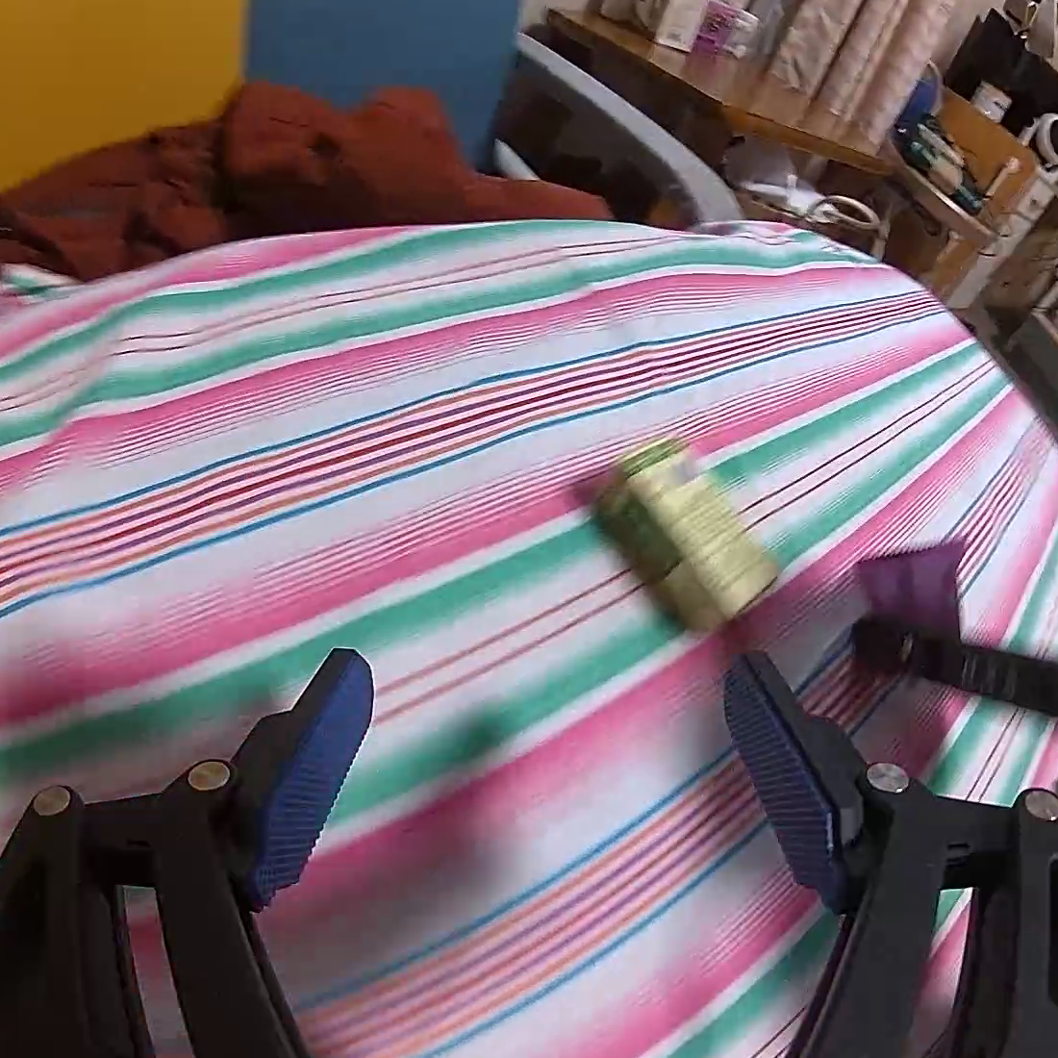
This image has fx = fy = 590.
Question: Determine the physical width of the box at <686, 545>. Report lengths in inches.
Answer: 1.8 in.

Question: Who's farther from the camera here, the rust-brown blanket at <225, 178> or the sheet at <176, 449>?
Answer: The rust-brown blanket.

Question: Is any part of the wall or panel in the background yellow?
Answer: Yes, at the top left.

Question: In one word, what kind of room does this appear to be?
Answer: Bedroom

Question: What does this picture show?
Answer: A black gripper with blue ridged pads reaches over a striped cloth holding a blurry yellow-green object and a purple and black item, with a rust-brown cloth and a cluttered room behind.

